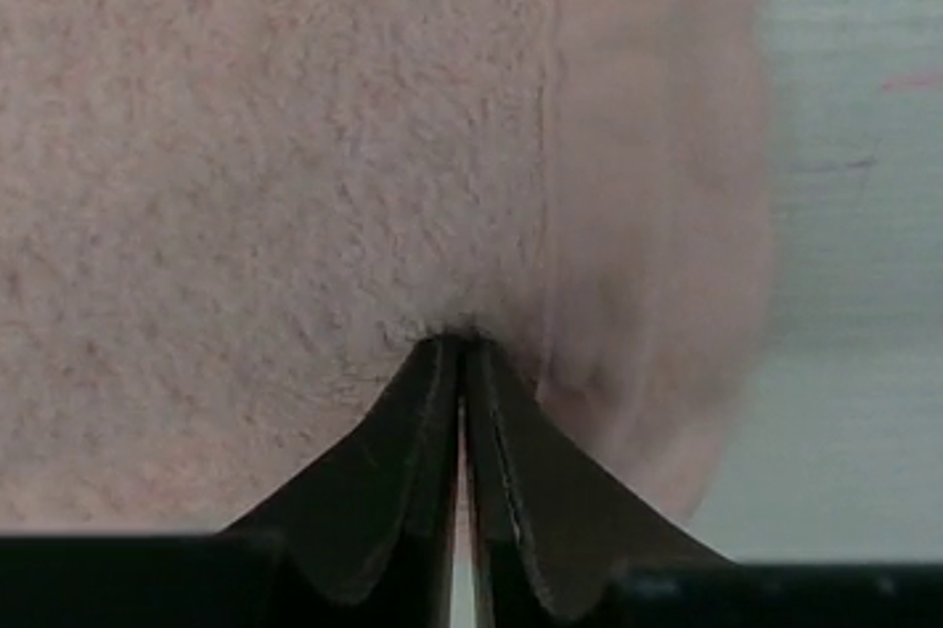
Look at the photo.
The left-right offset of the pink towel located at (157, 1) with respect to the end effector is 1.5 inches to the left.
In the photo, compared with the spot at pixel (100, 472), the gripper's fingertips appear higher.
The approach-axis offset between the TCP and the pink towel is 1.0 inches.
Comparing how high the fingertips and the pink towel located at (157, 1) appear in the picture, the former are lower.
